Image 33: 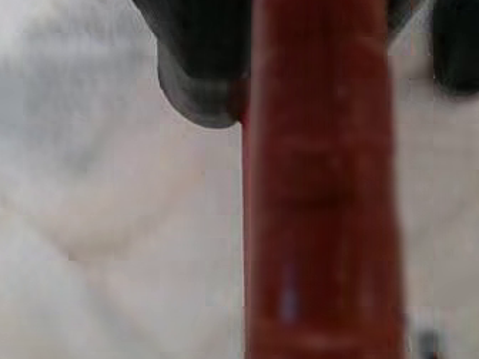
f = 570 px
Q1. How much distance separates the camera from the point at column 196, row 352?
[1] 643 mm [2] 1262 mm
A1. [1]

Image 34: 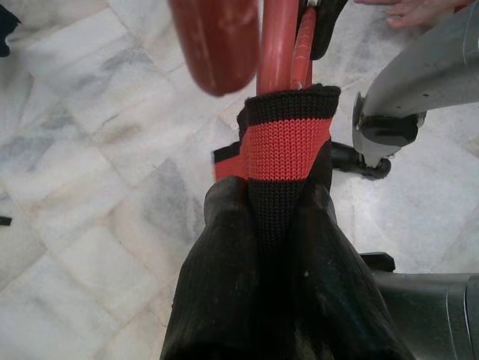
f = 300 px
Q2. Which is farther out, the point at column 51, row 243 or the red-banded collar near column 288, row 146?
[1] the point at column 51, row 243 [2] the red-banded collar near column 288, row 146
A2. [1]

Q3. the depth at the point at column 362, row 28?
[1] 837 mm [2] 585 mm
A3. [1]

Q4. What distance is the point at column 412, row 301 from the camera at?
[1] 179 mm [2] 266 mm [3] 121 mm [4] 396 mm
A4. [2]

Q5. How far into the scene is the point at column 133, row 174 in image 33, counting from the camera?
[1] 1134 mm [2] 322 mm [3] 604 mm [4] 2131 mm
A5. [3]

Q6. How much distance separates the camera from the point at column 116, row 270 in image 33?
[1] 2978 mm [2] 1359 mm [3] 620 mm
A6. [3]

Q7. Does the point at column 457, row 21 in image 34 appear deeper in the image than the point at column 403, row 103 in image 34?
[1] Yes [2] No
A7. [2]

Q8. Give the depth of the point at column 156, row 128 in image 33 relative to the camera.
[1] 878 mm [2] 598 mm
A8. [2]

